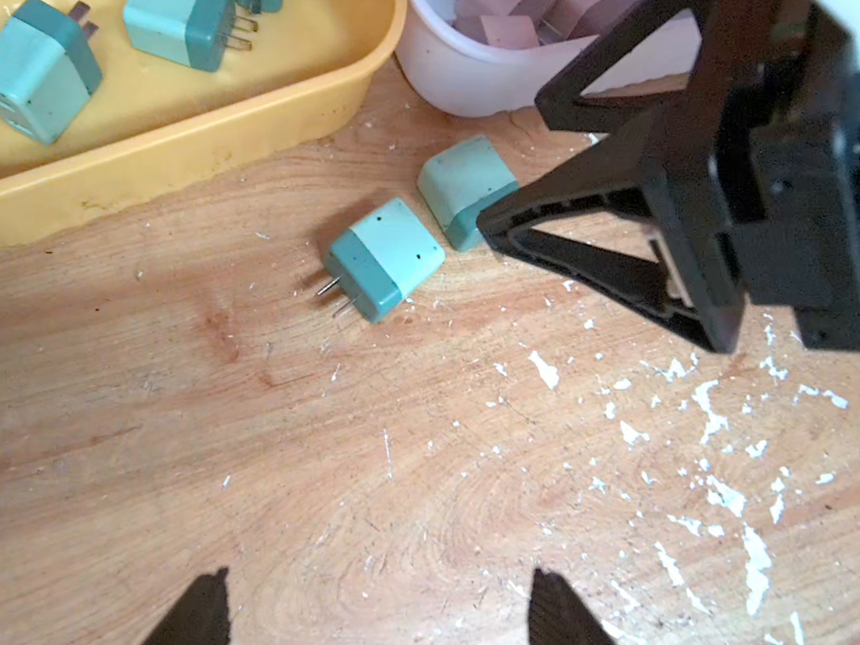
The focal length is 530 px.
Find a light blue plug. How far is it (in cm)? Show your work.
Pixel: (467, 177)
Endpoints: (433, 214), (509, 168)
Size in the image = sqrt((509 - 433)^2 + (214 - 168)^2) = 89 px
Actual size ≈ 4.6 cm
Distance = focal length * actual size / size in the image = 530 * 4.6 / 89 = 27.4 cm
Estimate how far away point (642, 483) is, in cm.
27.3
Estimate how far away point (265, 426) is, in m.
0.25
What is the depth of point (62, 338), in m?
0.24
